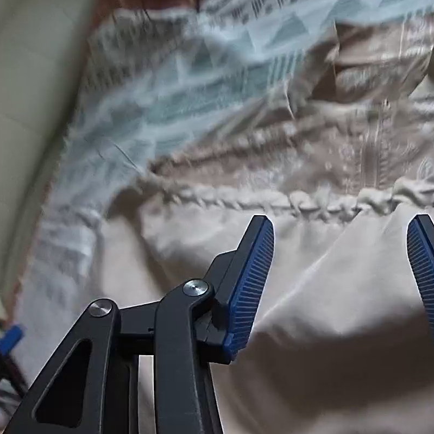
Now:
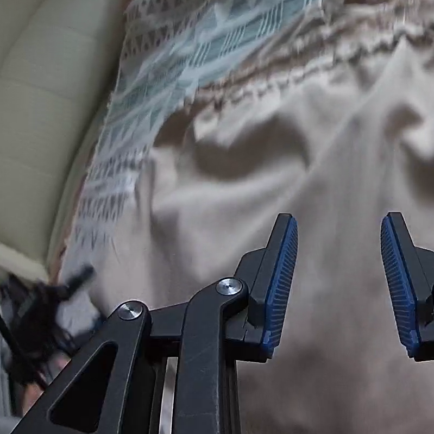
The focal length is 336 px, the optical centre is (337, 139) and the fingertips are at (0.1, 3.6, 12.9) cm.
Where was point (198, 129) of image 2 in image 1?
[146, 222]
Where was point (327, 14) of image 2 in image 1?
[293, 105]
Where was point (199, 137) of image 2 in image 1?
[146, 234]
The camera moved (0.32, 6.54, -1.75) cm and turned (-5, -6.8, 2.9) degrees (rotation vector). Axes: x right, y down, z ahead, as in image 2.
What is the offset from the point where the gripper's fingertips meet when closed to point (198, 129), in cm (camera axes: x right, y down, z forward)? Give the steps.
Match in image 1: (146, 222)
Lens distortion: too large to triangulate
Depth by eye ≈ 32.6 cm
Right of the camera ≈ -14.3 cm
Down from the camera ≈ -1.1 cm
From the fingertips = (right, down, depth) - fingertips = (-14.3, -1.1, 32.6) - (0.1, 3.6, 12.9) = (-14.4, -4.7, 19.7) cm
Between the fingers? no
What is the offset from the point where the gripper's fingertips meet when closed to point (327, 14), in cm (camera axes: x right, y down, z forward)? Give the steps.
Match in image 1: (293, 105)
Lens distortion: too large to triangulate
Depth by eye ≈ 30.3 cm
Right of the camera ≈ -0.9 cm
Down from the camera ≈ -11.9 cm
From the fingertips = (right, down, depth) - fingertips = (-0.9, -11.9, 30.3) - (0.1, 3.6, 12.9) = (-1.0, -15.5, 17.4) cm
Between the fingers? no
